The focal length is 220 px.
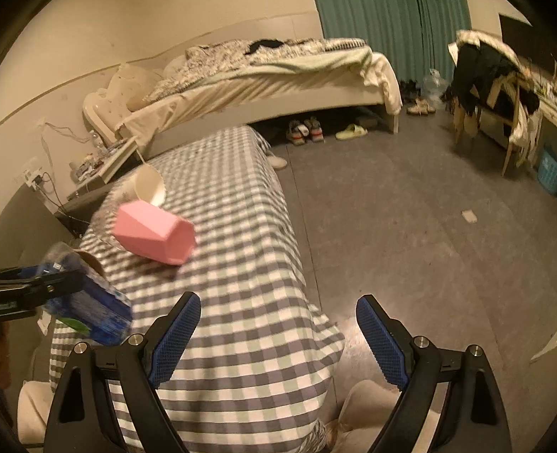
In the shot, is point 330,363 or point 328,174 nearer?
point 330,363

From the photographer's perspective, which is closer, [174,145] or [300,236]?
[300,236]

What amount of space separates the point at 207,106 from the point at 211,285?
132.4 centimetres

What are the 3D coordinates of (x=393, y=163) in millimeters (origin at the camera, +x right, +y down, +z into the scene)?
(666, -374, 1116)

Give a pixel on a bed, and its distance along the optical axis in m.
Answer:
(279, 74), 1.079 m

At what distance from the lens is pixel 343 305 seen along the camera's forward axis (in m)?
0.666

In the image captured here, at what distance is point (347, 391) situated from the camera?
473 mm

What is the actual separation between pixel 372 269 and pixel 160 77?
273.5 centimetres

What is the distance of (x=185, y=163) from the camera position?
0.400m

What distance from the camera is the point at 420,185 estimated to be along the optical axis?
95.2 cm

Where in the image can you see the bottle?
[88,310]

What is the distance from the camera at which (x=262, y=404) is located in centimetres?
11.4

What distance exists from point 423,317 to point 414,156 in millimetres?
1006

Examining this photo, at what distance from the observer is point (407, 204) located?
34.93 inches

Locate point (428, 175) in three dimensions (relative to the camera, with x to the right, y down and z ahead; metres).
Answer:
(0.838, -0.296, 0.996)

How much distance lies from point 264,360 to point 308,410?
5.1 centimetres

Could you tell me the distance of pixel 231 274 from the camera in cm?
19.8

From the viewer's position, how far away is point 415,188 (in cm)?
94.4

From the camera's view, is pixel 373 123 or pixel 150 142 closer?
pixel 150 142
